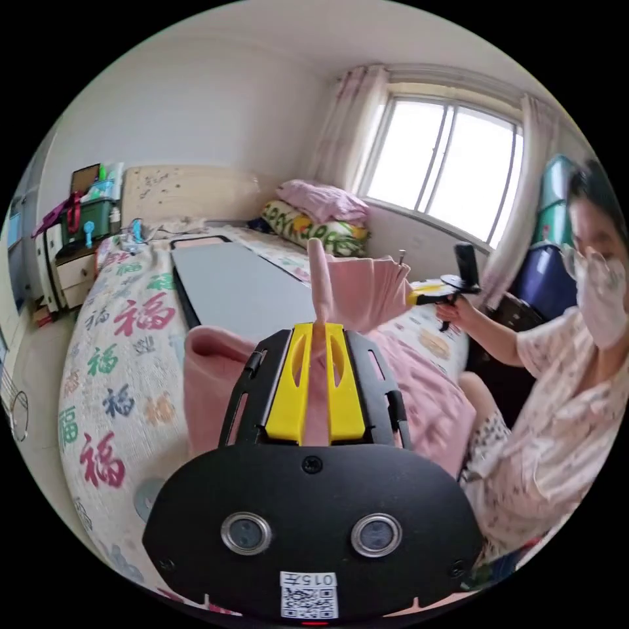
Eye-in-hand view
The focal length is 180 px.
Query: What depth would a depth sensor at the camera report for the surface at column 260, row 195?
Result: 2.001 m
Query: Tell me the distance between the camera and the surface at column 420, row 383.
Result: 0.525 m
Query: Is the surface at column 472, row 228 nearer the camera than the surface at column 418, row 422 is? Reply YES or NO.
Result: NO
Query: Which sits further from the lens, the surface at column 258, row 242 or the surface at column 176, row 424?
Result: the surface at column 258, row 242
Query: what depth is the surface at column 212, row 269 at
Result: 0.835 m
Query: What's the as-the-crow-flies distance from the surface at column 472, row 228 to the surface at column 258, row 242?
Result: 2.132 m
